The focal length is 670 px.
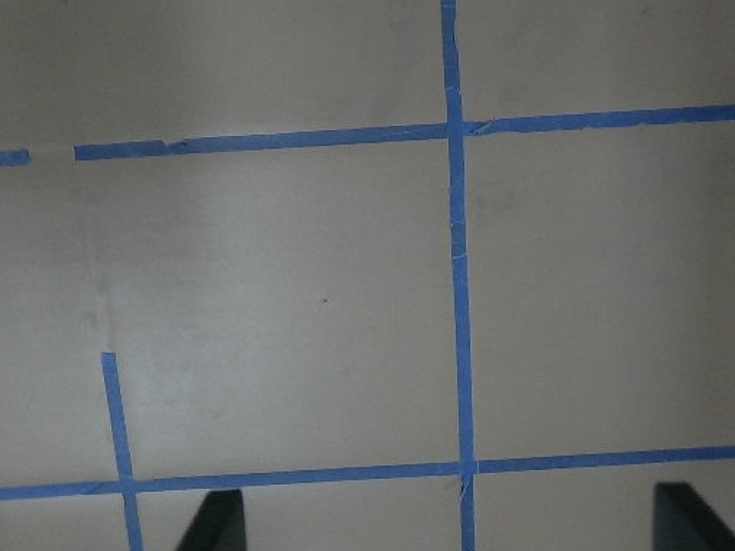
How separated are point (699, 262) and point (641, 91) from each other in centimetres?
12.4

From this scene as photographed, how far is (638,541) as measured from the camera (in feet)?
1.644

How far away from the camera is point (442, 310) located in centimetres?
46.5

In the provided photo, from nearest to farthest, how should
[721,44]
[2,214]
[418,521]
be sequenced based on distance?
1. [721,44]
2. [2,214]
3. [418,521]

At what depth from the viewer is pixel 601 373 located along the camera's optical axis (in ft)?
1.548

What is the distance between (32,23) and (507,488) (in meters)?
0.451

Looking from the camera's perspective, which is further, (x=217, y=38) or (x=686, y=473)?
(x=686, y=473)

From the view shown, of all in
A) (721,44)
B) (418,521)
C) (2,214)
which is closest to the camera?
(721,44)

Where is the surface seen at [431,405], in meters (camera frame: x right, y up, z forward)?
(0.046, -0.093, 0.481)

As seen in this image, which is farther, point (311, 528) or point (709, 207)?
point (311, 528)

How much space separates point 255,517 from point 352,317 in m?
0.170

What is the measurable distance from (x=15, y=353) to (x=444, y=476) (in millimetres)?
318

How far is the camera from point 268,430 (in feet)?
1.604

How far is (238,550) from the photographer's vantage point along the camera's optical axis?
14.3cm

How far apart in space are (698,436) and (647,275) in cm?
12.9

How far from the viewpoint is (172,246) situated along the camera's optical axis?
46.0 cm

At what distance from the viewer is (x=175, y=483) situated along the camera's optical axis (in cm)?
50.0

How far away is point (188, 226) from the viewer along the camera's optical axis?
0.457 meters

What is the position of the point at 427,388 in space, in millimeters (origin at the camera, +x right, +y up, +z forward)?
(43, -80, 478)

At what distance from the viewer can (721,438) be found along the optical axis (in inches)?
18.92

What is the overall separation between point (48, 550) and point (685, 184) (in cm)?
52.9

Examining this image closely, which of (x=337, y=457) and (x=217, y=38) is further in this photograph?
(x=337, y=457)

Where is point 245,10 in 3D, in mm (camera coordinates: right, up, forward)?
(-77, 167, 424)
